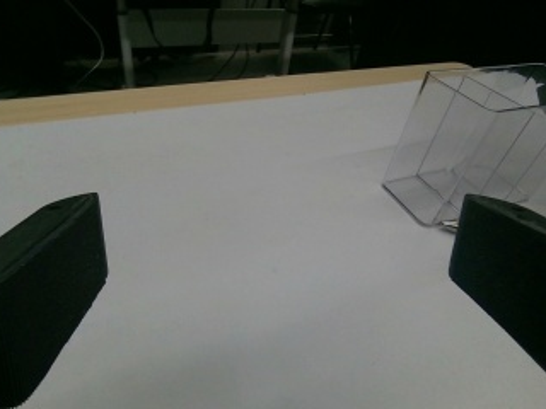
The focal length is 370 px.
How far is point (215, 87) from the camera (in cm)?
48.2
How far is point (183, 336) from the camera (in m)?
0.206
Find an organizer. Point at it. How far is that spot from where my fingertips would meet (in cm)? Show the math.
Where the fingertips would meet: at (287, 211), depth ≈ 11.2 cm
Organizer: at (493, 128), depth ≈ 23.6 cm
Forward = object depth − fingertip depth = 23.6 − 11.2 = 12.4 cm
Right of the fingertips ≈ 14.3 cm
Down from the fingertips ≈ -5.1 cm
Distance = √(forward² + right² + down²) = √(12.4² + 14.3² + (-5.1)²) = 19.6 cm
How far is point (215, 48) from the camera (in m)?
2.103
